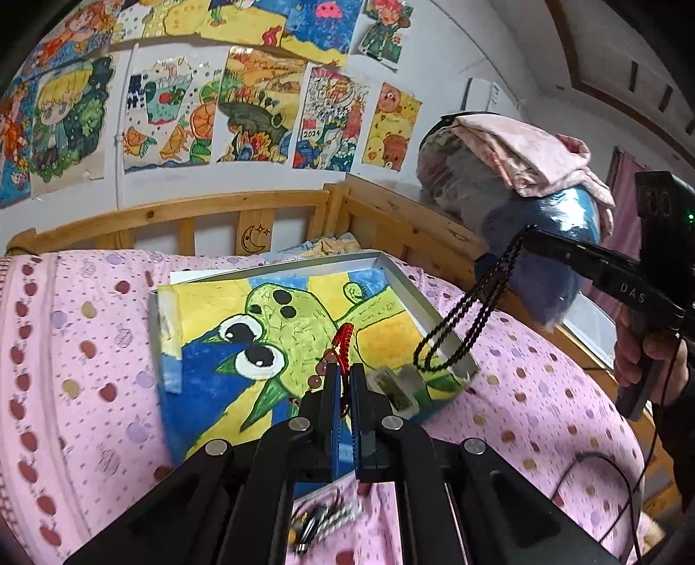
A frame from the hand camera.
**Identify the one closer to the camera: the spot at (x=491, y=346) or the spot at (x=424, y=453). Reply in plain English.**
The spot at (x=424, y=453) is closest.

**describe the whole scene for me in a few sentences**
a bed with a pink patterned sheet and a wooden frame has a shallow grey-edged tray on it, with a painting of a green cartoon creature inside. colorful drawings cover the wall behind, and a bulging plastic bag sits to the right with pink cloth on top. black gripper jaws reach in from the bottom, and a hand on the right holds another black gripper with dark beaded strands hanging from it.

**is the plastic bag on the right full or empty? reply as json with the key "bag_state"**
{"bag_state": "full"}

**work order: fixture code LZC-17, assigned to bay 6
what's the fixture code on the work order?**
LZC-17

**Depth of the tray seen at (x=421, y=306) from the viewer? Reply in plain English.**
Roughly 39cm.

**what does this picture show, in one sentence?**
it shows black grippers working over a tray with a cartoon painting in it, set on a bed below a wall of colorful drawings.

